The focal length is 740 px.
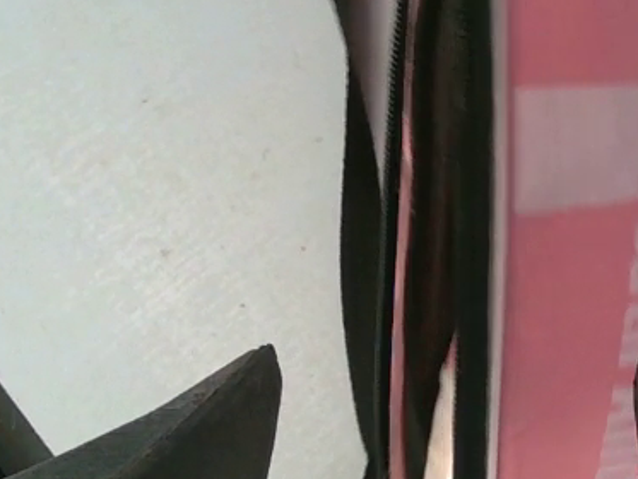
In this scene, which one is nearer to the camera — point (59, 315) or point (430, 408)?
point (430, 408)

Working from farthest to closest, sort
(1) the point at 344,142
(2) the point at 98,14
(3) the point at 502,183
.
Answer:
(2) the point at 98,14
(1) the point at 344,142
(3) the point at 502,183

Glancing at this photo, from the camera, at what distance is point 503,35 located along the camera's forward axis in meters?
0.158

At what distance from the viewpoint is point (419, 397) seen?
0.182 m

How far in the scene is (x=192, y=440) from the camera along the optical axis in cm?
10.4

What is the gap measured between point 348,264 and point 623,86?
5.65 inches

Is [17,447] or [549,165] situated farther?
[17,447]

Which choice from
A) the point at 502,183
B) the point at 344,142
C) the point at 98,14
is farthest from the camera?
the point at 98,14

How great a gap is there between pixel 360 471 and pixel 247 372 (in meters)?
0.177

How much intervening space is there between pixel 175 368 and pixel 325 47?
5.52 inches

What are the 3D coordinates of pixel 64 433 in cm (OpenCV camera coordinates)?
(-10.1, 7.9, 31.9)

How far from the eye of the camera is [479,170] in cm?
16.4

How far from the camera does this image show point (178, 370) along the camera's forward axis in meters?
0.308

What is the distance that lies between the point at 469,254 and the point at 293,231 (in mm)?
136

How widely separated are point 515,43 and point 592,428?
0.331 ft

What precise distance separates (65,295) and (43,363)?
30 millimetres

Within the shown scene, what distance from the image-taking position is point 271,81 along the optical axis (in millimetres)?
300

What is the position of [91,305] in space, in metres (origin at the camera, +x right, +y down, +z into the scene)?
(-0.088, 0.027, 0.316)

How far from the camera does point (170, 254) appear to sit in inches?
12.16

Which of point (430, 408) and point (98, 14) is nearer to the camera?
point (430, 408)

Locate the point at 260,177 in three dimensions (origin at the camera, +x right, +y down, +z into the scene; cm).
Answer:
(-2.1, -2.4, 30.1)

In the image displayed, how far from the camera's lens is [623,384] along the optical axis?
0.185m

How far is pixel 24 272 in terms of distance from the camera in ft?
1.056
